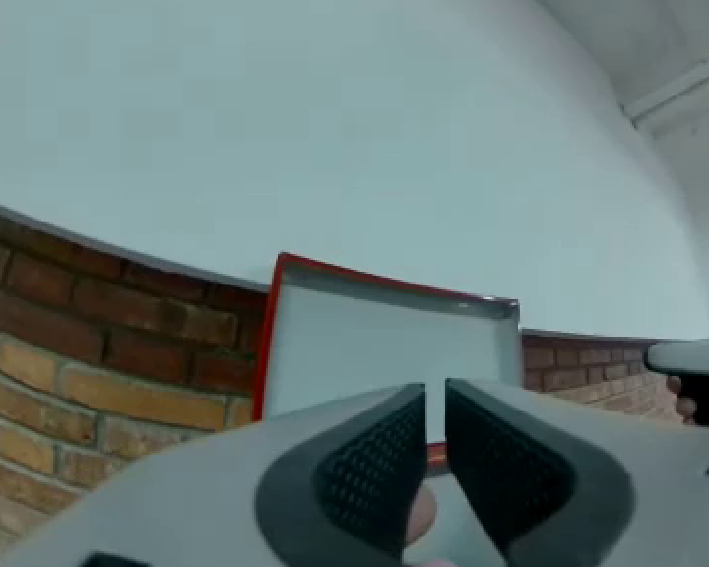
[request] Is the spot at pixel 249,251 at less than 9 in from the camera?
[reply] no
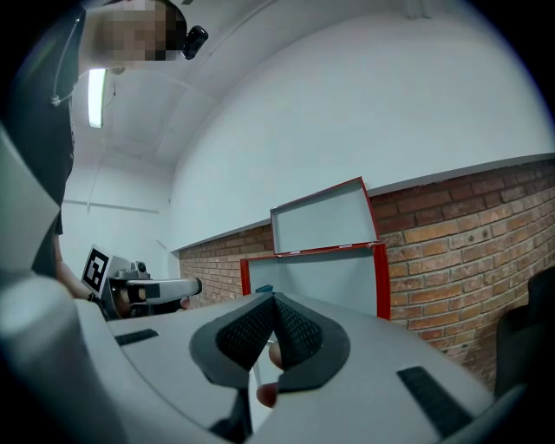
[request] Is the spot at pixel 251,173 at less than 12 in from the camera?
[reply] no
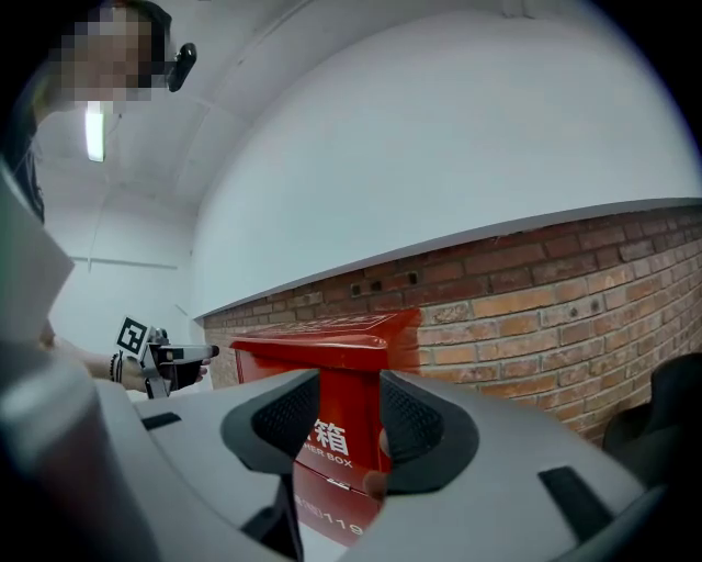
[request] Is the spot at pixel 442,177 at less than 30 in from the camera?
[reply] yes
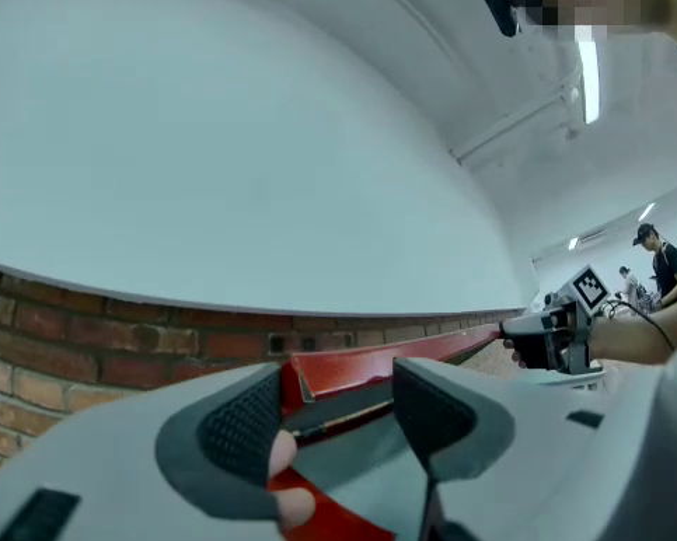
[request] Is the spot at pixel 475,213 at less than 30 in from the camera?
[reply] no
